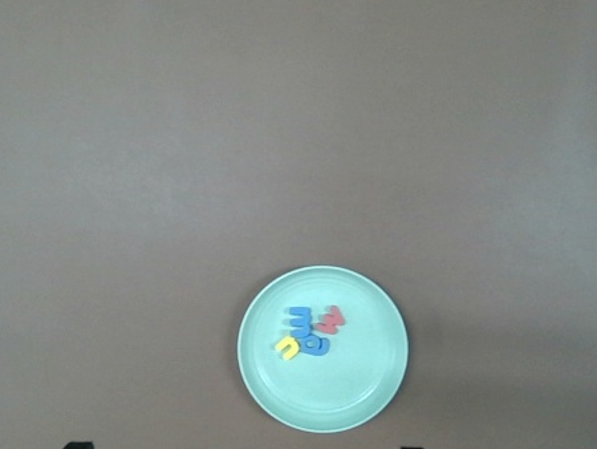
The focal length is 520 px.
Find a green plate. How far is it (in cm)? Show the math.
Position in the image: (336, 391)
Endpoints: (238, 349), (407, 349)
Size in pixels = 407 - 238 = 169 px
True size ~ 20.0 cm
Depth = focal length * true size / size in pixels = 520 * 20.0 / 169 = 61.5 cm
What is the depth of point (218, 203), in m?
0.623
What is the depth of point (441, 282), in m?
0.617
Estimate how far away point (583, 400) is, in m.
0.620
